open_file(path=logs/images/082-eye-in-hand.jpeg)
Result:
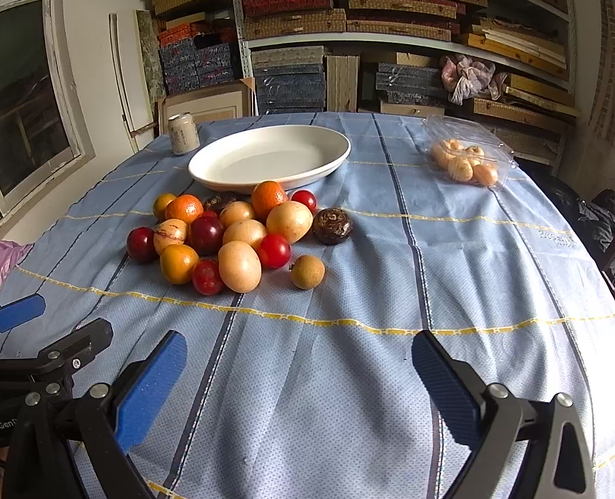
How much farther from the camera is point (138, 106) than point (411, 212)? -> 95.9 cm
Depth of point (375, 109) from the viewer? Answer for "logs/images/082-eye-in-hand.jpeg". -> 132.9 cm
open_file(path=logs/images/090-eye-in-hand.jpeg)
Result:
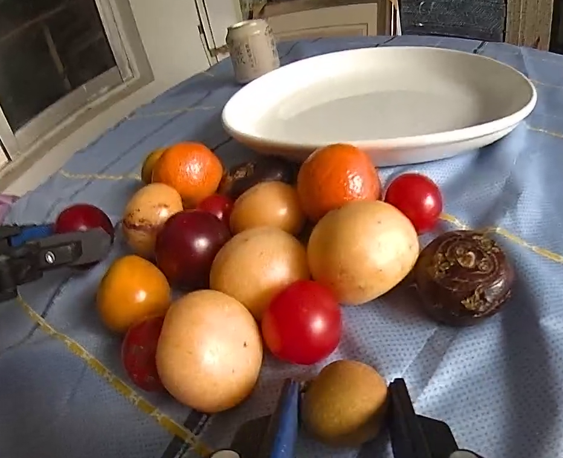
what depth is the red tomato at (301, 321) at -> 13.0 cm
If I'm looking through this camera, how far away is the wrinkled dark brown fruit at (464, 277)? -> 12.9 cm
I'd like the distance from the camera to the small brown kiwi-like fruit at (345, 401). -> 10.1 cm
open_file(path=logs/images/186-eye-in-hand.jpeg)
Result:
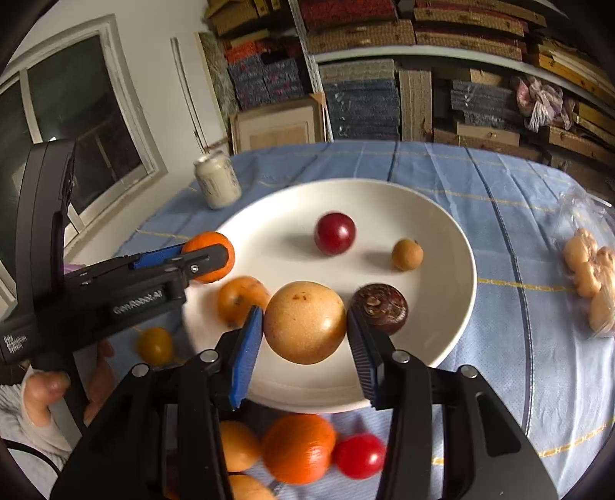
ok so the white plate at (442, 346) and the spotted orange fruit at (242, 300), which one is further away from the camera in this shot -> The spotted orange fruit
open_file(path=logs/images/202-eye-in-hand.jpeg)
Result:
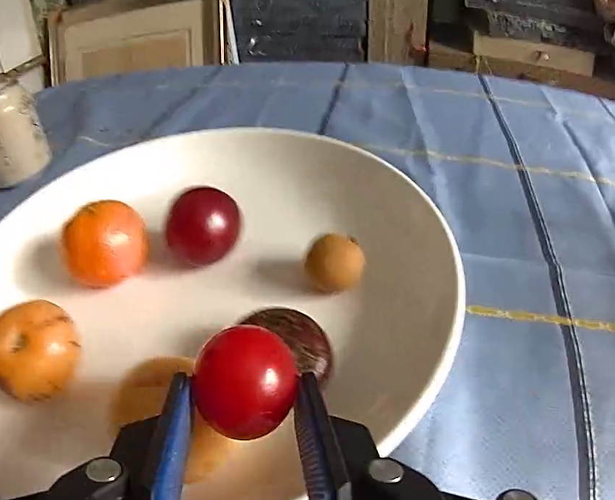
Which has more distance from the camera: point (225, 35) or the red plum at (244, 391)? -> Point (225, 35)
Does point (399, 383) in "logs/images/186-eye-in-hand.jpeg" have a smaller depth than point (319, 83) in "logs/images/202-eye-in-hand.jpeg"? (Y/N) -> Y
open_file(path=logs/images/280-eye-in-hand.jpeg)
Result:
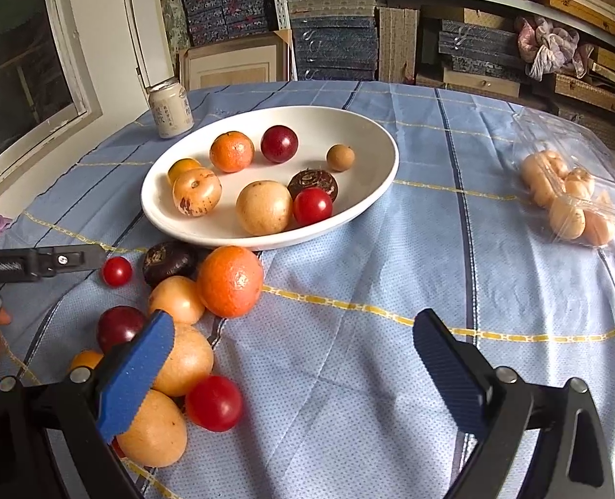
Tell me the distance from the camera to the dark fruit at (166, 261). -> 21.1 cm
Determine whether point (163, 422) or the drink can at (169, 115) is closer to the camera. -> Point (163, 422)
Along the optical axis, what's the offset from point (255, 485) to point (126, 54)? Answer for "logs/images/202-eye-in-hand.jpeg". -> 107.2 cm
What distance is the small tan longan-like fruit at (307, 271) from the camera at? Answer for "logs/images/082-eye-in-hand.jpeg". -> 22.7 cm
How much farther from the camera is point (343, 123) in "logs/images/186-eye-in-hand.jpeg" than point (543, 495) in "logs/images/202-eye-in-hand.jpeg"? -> 100.9 cm
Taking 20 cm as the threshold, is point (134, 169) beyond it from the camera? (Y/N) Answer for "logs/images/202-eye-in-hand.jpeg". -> Y
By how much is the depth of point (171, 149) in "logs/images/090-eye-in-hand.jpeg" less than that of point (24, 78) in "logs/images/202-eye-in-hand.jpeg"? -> 99.0 cm
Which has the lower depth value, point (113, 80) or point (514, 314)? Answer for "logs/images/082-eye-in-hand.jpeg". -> Point (514, 314)
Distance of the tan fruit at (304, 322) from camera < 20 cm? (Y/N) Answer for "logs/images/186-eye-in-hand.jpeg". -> Y
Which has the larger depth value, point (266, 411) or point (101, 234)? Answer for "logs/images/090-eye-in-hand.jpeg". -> Point (101, 234)
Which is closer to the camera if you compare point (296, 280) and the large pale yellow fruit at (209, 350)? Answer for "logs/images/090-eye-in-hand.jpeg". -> The large pale yellow fruit at (209, 350)
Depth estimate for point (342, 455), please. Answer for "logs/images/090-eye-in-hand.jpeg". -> 10.7 cm
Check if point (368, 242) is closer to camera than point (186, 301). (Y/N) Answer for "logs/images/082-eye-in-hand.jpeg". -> N
